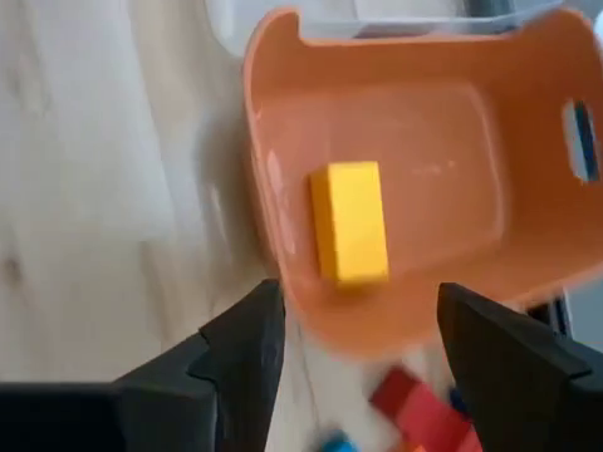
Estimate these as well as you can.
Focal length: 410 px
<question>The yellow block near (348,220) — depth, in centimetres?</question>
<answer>22.0 centimetres.</answer>
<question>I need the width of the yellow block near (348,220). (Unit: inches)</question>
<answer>1.5 inches.</answer>
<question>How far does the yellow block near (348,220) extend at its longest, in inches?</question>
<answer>2.7 inches.</answer>
